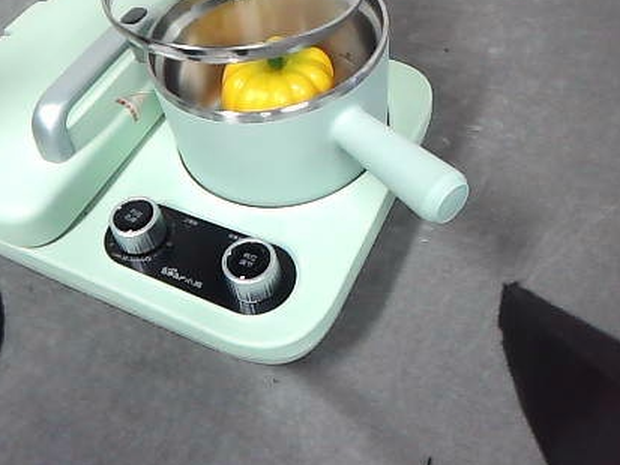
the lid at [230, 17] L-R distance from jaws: 13 millimeters left.
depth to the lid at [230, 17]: 421 millimeters.
